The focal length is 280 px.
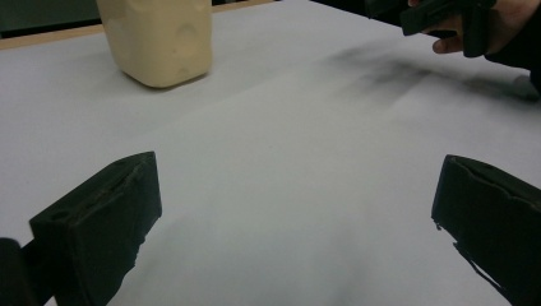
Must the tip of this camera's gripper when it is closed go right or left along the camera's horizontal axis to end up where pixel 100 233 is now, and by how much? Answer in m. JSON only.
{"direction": "left", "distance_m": 0.047}

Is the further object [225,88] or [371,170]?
[225,88]

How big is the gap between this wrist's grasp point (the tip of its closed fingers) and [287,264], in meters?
0.074

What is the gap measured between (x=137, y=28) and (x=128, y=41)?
0.021m

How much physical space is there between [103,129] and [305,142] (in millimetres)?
167

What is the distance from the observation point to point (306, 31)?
1.510 ft

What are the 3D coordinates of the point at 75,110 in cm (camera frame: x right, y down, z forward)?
(-17.1, -3.8, 24.1)

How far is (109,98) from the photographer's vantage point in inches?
10.21

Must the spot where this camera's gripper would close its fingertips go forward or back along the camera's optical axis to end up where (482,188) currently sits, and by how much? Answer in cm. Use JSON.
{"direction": "back", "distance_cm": 4.0}

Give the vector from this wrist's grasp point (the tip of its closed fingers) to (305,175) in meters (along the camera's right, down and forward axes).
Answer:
(0.016, 0.015, 0.097)

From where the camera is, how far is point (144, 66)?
25.6 cm

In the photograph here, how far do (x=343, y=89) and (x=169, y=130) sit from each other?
7.73 inches

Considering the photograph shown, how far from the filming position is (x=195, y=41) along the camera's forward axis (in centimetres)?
27.0

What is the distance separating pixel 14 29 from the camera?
1293 mm

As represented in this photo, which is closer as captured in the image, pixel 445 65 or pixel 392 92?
pixel 392 92

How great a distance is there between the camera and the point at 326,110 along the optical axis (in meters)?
0.280

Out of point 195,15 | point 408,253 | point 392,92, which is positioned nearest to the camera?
point 408,253

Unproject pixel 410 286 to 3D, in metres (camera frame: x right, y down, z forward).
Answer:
(0.077, 0.073, 0.152)

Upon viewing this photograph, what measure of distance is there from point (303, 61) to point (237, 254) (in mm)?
281

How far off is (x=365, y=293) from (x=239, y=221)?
8.2 cm

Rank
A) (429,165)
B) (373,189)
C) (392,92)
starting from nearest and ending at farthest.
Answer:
(373,189) < (429,165) < (392,92)

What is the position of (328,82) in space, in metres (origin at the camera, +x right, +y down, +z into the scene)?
(0.069, -0.084, 0.328)

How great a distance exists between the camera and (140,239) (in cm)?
7.6

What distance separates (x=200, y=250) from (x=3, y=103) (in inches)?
9.08

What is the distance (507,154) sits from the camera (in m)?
0.252

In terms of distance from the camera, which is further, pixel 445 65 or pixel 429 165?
pixel 445 65

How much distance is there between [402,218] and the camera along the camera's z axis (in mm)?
186
